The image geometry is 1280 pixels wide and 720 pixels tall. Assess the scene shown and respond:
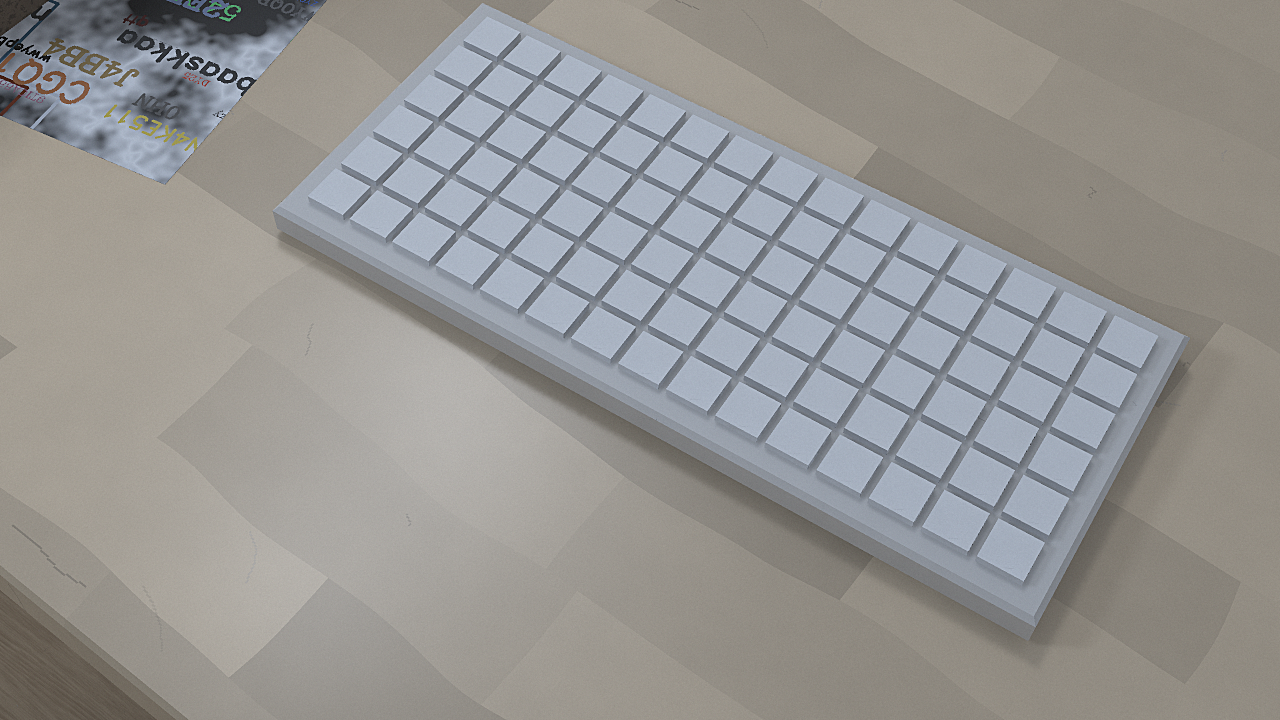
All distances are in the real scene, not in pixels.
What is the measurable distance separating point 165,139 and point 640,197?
0.613 feet

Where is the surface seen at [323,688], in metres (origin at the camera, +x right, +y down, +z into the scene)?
(-0.096, 0.100, 0.479)

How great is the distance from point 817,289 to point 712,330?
0.041 m

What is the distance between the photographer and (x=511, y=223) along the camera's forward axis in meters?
0.562

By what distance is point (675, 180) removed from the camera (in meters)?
0.575

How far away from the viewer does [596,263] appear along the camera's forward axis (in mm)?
553

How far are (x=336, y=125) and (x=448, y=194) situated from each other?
0.070m

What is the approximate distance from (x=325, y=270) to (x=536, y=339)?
0.291 feet

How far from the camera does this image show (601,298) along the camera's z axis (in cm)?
54.8

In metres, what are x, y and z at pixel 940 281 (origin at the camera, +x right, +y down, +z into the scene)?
(0.106, -0.028, 0.555)

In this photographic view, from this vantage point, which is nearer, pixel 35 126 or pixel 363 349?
pixel 363 349

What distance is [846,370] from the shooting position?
529 mm

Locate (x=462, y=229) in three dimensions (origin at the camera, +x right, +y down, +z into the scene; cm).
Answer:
(-6.4, -4.7, 56.4)

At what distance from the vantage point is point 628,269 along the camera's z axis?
0.555 m

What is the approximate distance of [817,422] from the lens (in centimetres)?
52.1

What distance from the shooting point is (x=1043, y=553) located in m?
0.495

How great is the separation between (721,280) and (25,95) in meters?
0.286

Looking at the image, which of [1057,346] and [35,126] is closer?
[1057,346]

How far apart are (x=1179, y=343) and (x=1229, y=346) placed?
0.029 metres

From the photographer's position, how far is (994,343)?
53.7 centimetres
